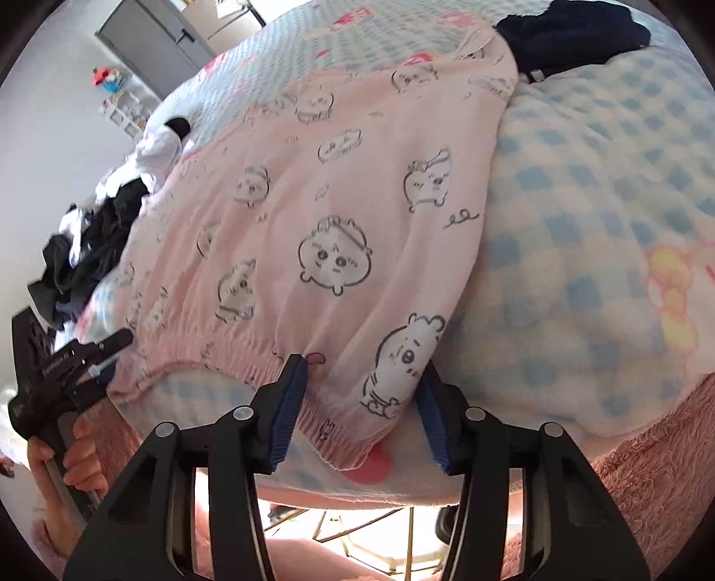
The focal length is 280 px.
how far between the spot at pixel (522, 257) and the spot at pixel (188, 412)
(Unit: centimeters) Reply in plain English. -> Around 23.6 cm, point to point.
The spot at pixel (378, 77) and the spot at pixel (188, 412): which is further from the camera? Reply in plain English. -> The spot at pixel (378, 77), by depth.
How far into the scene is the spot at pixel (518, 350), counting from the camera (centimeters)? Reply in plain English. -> That's 9.2 cm.
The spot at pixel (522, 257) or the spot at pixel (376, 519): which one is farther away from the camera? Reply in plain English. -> The spot at pixel (376, 519) sits farther back.
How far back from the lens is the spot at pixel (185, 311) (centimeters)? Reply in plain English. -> Around 18.1 cm.
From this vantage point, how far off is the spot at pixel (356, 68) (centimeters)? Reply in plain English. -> I'd estimate 27.4 cm.
